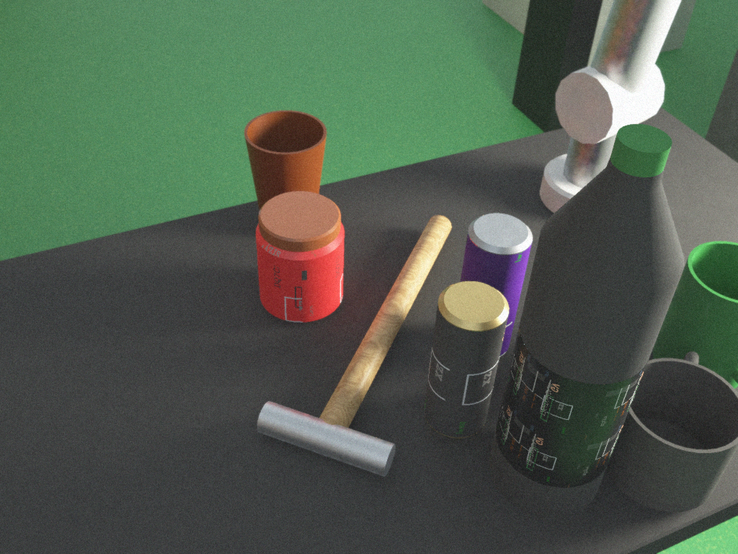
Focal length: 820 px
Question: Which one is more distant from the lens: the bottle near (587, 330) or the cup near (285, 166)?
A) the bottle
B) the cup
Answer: B

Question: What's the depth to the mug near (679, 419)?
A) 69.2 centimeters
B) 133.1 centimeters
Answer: A

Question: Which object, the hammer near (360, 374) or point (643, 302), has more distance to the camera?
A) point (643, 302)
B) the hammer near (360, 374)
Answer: B

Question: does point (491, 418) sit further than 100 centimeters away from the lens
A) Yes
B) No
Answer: B

